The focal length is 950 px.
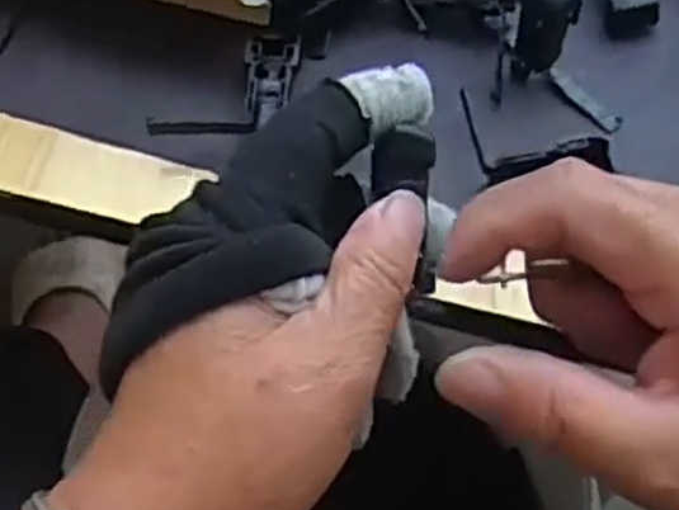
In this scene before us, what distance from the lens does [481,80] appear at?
0.371 m

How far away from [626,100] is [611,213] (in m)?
0.178

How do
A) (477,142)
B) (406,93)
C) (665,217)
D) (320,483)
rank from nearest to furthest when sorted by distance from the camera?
1. (665,217)
2. (320,483)
3. (406,93)
4. (477,142)

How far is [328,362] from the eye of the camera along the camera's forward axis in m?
0.225

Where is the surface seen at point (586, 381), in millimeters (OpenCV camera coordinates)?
(56, 29, 214)

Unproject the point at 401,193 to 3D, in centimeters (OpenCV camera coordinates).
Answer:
(1.7, -1.7, 25.6)

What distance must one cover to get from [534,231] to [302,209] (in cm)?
6.2

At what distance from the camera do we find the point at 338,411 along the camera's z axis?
0.227 m

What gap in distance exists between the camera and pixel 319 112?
0.828 feet

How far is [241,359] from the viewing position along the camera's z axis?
220 mm

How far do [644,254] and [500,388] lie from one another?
1.72 inches

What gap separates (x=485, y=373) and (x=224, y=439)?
0.202 feet

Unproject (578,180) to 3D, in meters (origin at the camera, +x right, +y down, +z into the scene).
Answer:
(0.054, -0.017, 0.211)

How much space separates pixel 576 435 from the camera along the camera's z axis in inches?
8.37

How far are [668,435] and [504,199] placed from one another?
0.064 metres

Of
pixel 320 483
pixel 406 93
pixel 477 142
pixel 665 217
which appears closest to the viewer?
pixel 665 217

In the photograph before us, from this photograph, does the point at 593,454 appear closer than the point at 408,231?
Yes

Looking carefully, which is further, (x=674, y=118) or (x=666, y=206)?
(x=674, y=118)

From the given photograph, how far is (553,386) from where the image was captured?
0.213 meters

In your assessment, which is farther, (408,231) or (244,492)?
(408,231)

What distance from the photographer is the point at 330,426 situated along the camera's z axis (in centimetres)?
22.6

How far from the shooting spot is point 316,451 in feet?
0.741

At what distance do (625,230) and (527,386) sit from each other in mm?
41
